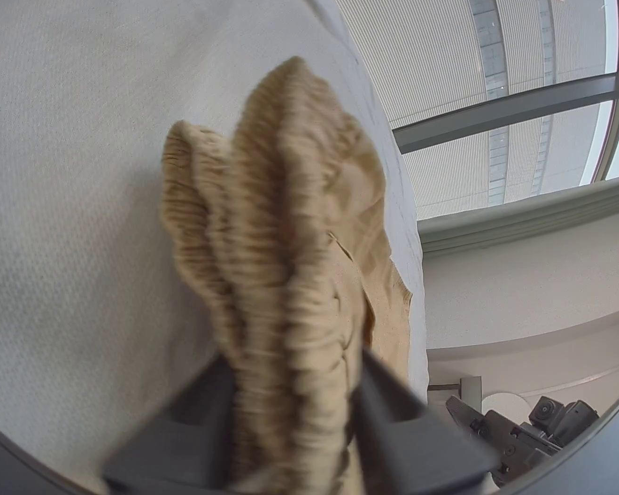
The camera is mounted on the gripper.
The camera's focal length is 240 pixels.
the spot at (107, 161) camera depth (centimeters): 6.7
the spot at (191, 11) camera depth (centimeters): 9.8
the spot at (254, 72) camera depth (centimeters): 14.9
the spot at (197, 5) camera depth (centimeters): 10.1
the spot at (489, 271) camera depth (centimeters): 170.4
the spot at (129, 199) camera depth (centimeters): 7.5
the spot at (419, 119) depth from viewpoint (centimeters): 123.0
